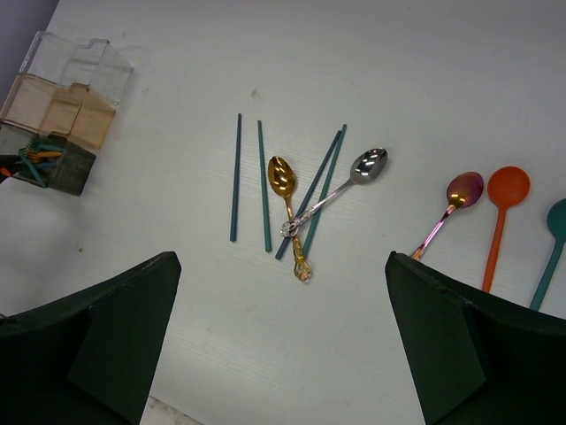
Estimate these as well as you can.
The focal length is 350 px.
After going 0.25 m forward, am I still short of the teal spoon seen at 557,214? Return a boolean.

false

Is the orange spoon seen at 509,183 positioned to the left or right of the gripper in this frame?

right

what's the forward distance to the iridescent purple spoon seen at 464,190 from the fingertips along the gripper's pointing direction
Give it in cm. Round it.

19 cm

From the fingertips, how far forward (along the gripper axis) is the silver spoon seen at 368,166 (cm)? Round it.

24 cm

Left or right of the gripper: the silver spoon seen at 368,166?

right

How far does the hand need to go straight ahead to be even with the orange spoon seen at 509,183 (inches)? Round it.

7 in

